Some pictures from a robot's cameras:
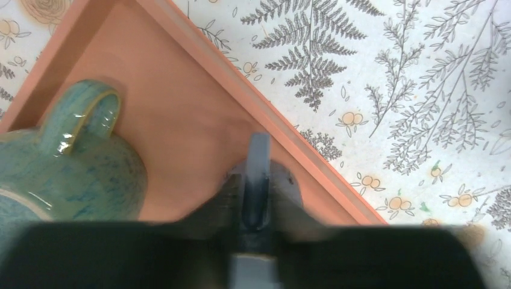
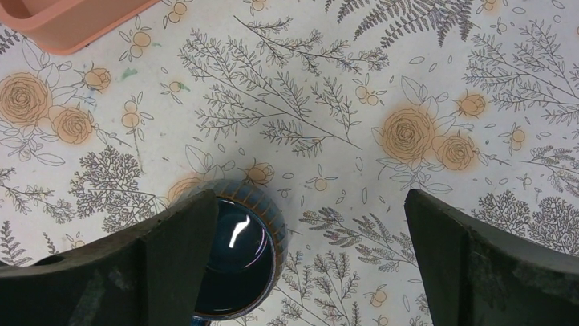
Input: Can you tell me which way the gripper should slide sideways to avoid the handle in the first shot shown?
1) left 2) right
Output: 2
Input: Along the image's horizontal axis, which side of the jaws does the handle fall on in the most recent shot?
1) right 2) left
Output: 2
